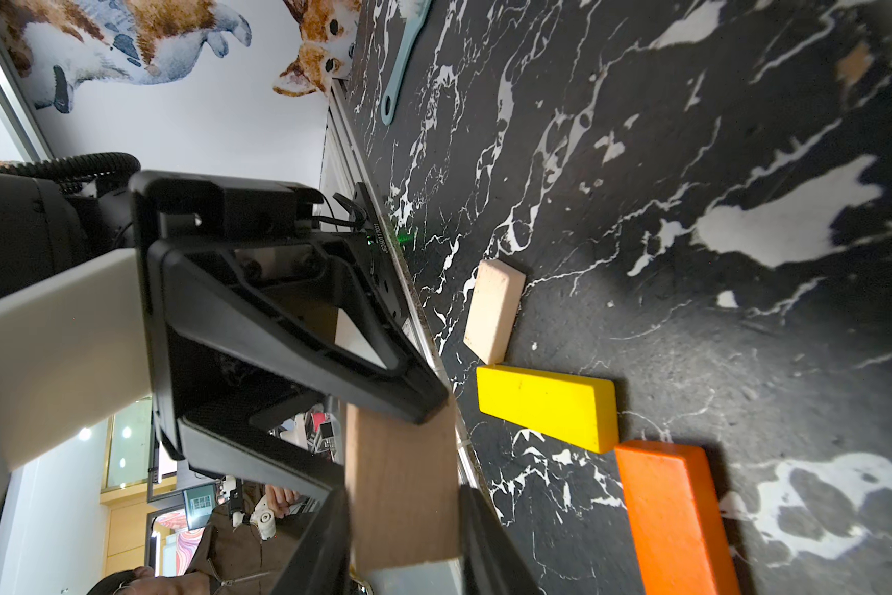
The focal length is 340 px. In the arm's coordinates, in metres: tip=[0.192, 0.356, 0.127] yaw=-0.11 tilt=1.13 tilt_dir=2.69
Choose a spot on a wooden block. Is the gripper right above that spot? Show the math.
Wooden block: at (399, 451)
Where the gripper would land: (657, 419)
Gap right in the picture ≈ 0.002 m
Gap up in the picture ≈ 0.017 m (as if seen from straight overhead; perspective puts the point's pixel below the landing spot)
Picture right, in the arm's axes = (cos(yaw), sin(yaw)) = (cos(-0.11), sin(-0.11)) = (0.994, -0.110)
Picture up, in the arm's axes = (-sin(yaw), cos(yaw)) = (0.110, 0.994)
Move = gap right · picture right + gap up · picture up = 0.002 · (0.994, -0.110) + 0.017 · (0.110, 0.994) = (0.004, 0.017) m
New position = tip + move = (0.192, 0.356) + (0.004, 0.017) = (0.196, 0.373) m
Length of the move = √(0.004² + 0.017²) = 0.017 m
Lined up (within 0.02 m)? 0.017 < 0.02, so yes
